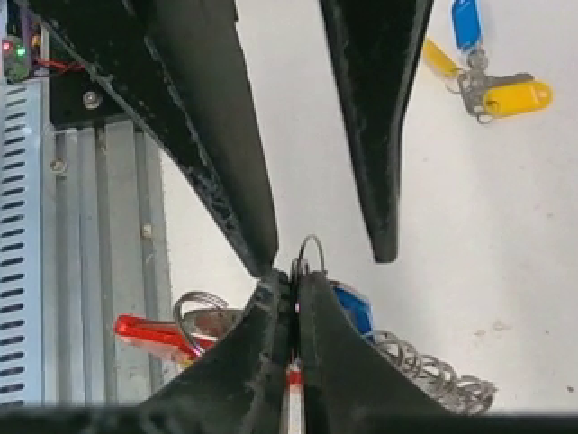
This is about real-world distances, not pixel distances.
Measure how far pixel (537, 78) and pixel (263, 36) are from each other. Roughly is fine. Reply in plain English.
=> The straight-line distance between pixel (537, 78) and pixel (263, 36) is 20 cm.
Measure how far pixel (103, 224) and pixel (281, 110) are from each other. Roughly is fine. Reply in plain English.
=> The straight-line distance between pixel (103, 224) and pixel (281, 110) is 15 cm.
Measure how far pixel (99, 170) and pixel (94, 33) are from each other. Roughly is fine. Reply in plain English.
=> The straight-line distance between pixel (99, 170) and pixel (94, 33) is 42 cm.
What's the range from the camera to pixel (103, 224)? Roughly is fine. Reply in plain English.
=> The distance between the camera and pixel (103, 224) comes out to 49 cm.
